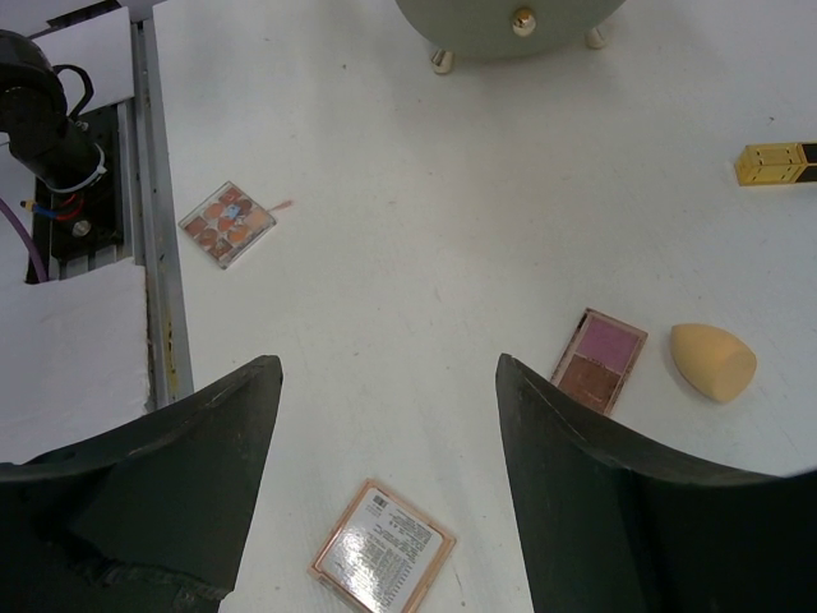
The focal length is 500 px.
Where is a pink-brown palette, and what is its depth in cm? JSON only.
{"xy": [598, 360], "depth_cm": 35.1}
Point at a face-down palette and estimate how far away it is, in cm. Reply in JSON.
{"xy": [383, 549], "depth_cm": 31.6}
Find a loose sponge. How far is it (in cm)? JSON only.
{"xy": [715, 362], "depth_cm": 31.0}
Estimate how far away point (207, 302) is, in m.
0.43
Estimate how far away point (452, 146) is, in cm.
46.5
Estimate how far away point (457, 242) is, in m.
0.42
